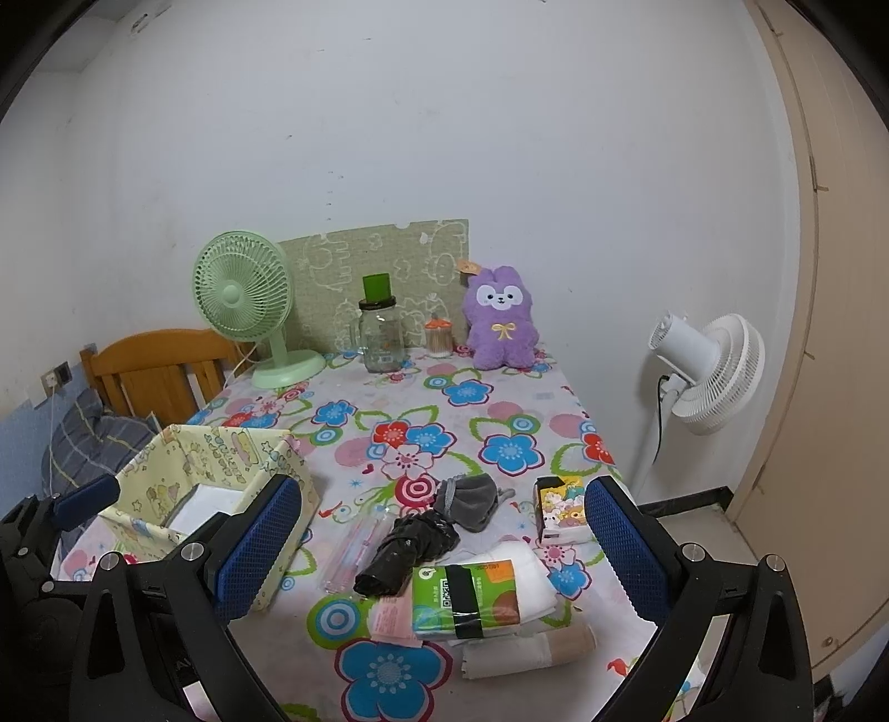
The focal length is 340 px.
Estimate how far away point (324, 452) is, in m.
0.44
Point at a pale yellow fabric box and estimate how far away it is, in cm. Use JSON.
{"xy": [183, 457], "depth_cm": 33.1}
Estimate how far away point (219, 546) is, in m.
0.07
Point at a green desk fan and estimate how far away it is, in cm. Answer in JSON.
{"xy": [242, 284], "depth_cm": 50.9}
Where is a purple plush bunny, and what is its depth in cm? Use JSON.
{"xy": [504, 334], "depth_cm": 62.2}
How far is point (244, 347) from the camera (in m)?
0.77
